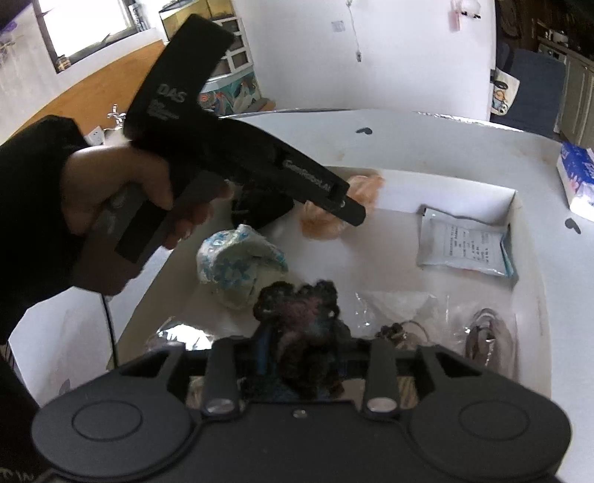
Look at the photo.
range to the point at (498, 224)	23.9 centimeters
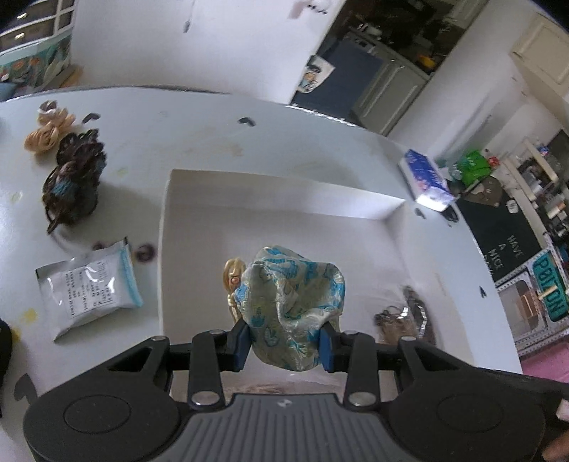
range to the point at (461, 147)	152.8 centimeters
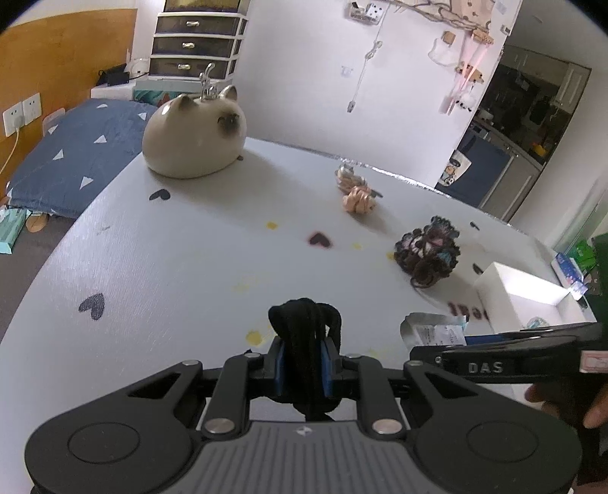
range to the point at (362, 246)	36.7 centimeters
